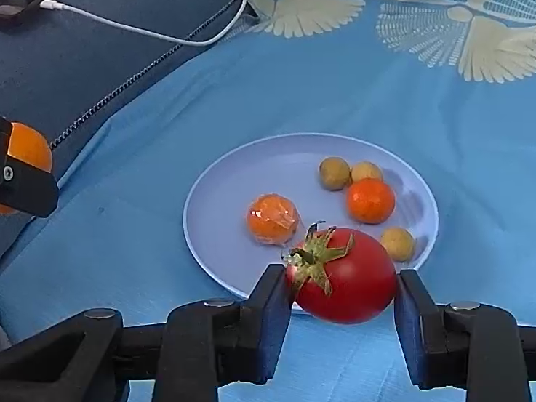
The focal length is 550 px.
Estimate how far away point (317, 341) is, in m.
0.341
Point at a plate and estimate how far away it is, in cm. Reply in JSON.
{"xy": [270, 165], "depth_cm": 47.3}
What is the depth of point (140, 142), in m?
0.511
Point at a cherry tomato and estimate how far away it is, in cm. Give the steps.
Pixel: (342, 280)
Edges: (333, 321), (348, 229)
Apparent span = √((348 − 333)² + (321 − 229)²) = 93 px
True span ≈ 2.3 cm
Distance = focal length × true span / apparent span = 550 × 2.3 / 93 = 13.6 cm
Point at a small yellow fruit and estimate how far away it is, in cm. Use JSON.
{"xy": [334, 171], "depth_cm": 45.7}
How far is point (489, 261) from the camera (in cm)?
40.1
